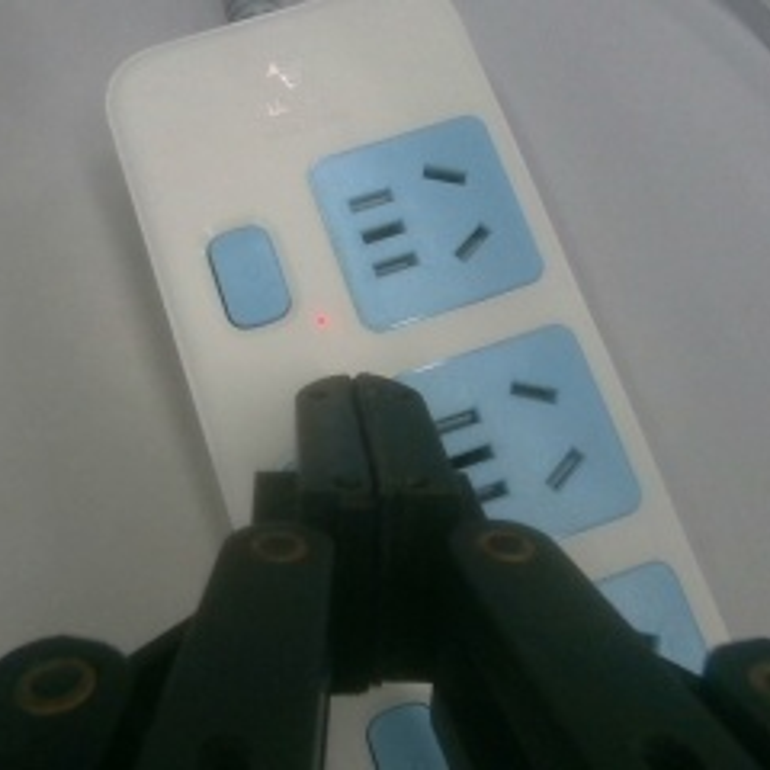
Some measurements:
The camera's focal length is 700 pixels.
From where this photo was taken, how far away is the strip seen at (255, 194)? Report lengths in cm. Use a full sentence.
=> The strip seen at (255, 194) has a depth from the camera of 12.5 centimeters.
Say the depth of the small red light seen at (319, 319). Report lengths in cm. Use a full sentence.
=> The range from the camera to the small red light seen at (319, 319) is 12.0 centimeters.
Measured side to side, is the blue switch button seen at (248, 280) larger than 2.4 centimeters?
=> nope
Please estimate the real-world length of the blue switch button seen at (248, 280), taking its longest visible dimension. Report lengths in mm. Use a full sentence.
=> A ruler laid along the blue switch button seen at (248, 280) would read about 19 millimeters.
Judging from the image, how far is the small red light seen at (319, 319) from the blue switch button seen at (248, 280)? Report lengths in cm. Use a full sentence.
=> The small red light seen at (319, 319) and the blue switch button seen at (248, 280) sit about 1.4 centimeters from each other.
